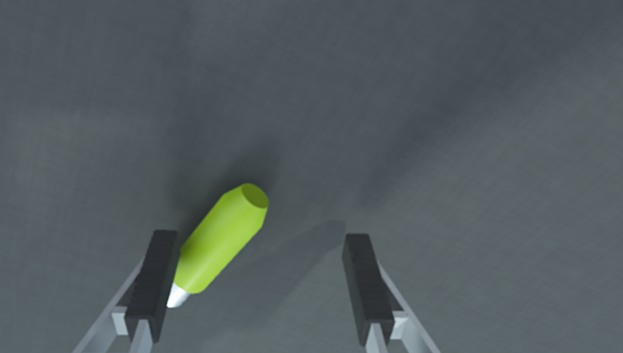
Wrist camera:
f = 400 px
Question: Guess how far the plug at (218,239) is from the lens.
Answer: 4.4 in

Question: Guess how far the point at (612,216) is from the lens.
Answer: 5.6 in

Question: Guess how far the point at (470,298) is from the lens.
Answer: 6.4 in

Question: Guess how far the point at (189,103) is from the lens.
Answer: 4.0 in

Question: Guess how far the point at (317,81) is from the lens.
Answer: 4.0 in

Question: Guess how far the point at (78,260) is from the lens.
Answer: 5.2 in

